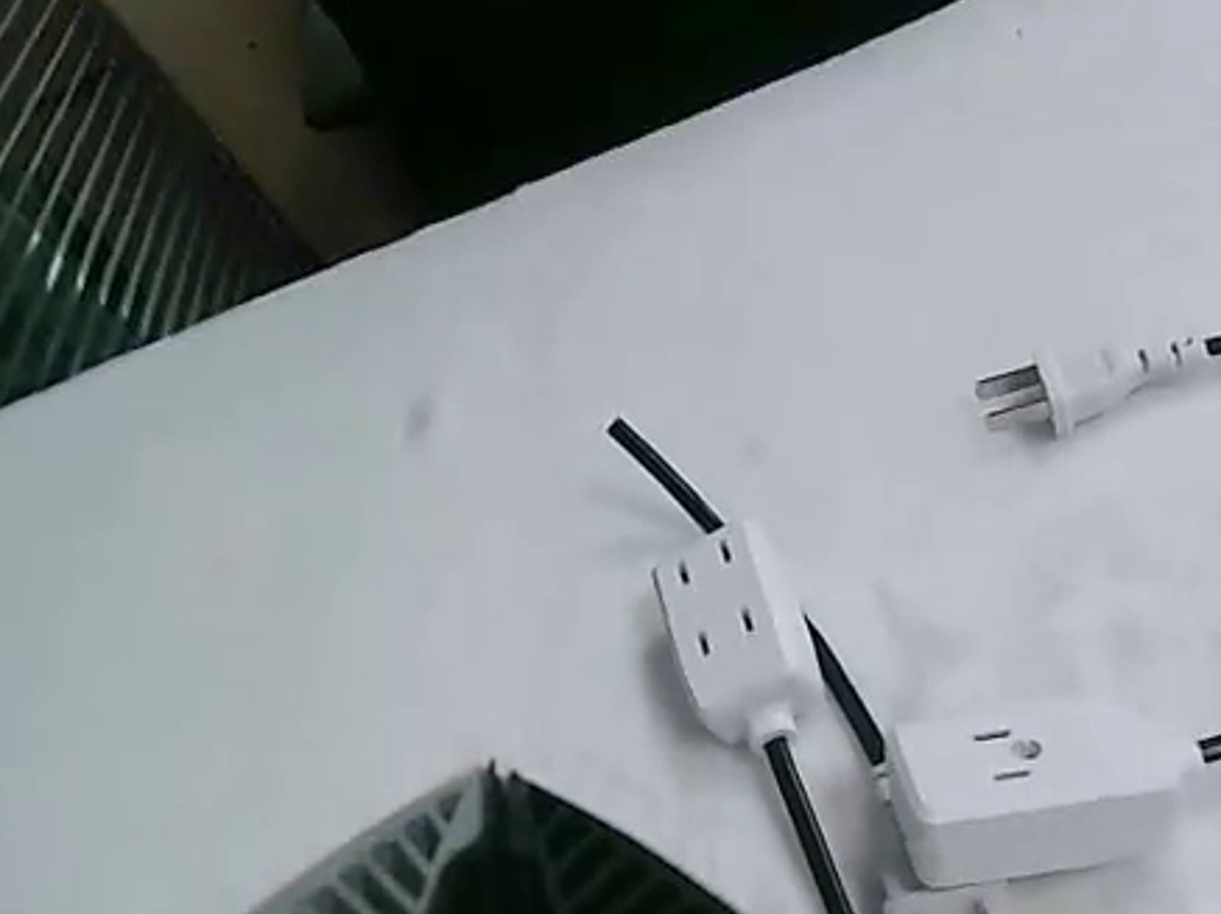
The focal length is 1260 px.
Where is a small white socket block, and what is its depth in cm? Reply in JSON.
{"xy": [727, 624], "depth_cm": 29.6}
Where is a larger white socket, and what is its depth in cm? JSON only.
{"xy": [1040, 784], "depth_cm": 23.9}
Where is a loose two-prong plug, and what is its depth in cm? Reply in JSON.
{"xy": [929, 912], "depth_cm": 25.2}
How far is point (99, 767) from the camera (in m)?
0.418
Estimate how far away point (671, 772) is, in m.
0.306
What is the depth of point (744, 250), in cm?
41.8
